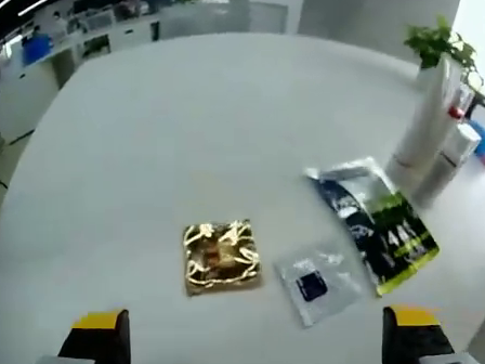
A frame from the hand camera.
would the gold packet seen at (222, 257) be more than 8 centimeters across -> No.
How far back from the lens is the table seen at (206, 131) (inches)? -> Its depth is about 11.5 inches.
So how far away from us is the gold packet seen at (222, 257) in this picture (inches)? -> About 7.5 inches.
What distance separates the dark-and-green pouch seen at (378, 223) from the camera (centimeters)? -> Maybe 21.8 centimeters.
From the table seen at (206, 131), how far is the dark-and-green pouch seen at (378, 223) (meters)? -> Around 0.242 meters, point to point.
